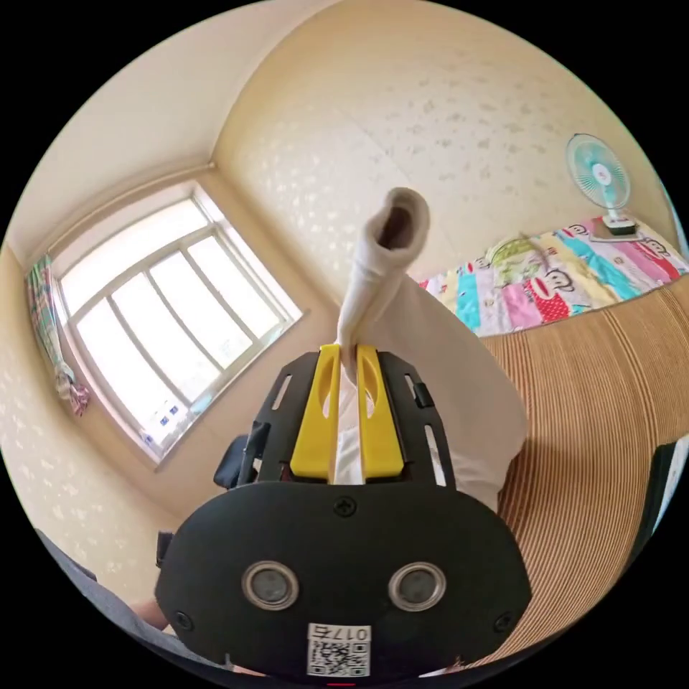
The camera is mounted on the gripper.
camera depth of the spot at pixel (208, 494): 109 cm.
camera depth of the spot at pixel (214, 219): 156 cm.
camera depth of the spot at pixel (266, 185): 133 cm.
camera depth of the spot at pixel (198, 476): 110 cm.
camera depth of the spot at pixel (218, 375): 148 cm.
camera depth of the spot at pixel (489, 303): 70 cm.
